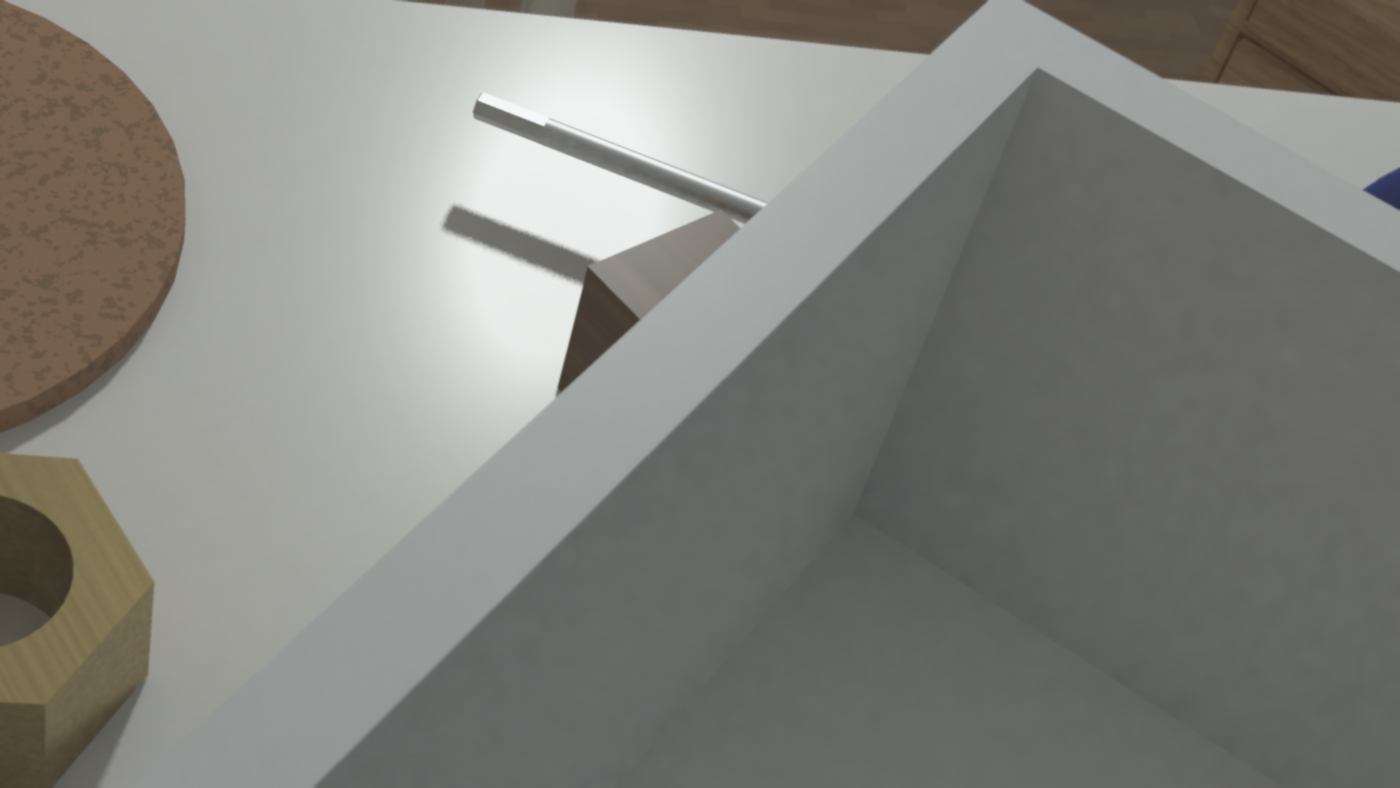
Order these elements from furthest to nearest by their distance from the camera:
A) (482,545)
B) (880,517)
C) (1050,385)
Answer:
(880,517) > (1050,385) > (482,545)

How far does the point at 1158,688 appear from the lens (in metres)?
0.27

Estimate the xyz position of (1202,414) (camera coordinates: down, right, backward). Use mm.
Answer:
(2, 54, -241)

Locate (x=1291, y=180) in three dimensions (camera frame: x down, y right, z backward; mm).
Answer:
(-22, 60, -225)

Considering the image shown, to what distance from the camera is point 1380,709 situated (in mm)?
250

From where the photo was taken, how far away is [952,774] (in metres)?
0.26

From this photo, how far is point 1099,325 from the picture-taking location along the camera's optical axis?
0.796ft

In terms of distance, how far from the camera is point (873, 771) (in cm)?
25.4

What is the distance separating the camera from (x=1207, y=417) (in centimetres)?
24.1

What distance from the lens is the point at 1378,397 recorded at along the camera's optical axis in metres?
0.23

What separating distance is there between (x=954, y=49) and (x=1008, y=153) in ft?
0.05

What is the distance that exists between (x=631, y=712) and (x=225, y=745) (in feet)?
0.27

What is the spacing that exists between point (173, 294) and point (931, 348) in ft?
0.32

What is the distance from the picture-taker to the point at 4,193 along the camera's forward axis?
284mm

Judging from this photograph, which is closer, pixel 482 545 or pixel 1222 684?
pixel 482 545

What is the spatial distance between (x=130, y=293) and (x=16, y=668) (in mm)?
68

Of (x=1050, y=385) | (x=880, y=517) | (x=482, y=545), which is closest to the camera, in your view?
(x=482, y=545)

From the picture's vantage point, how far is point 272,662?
159 mm

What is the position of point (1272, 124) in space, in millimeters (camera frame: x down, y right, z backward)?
(-44, 93, -362)

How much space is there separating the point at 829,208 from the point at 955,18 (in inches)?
70.95

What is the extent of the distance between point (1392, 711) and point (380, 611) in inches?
5.25

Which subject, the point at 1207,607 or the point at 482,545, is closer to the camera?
the point at 482,545

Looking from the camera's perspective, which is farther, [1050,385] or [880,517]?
[880,517]
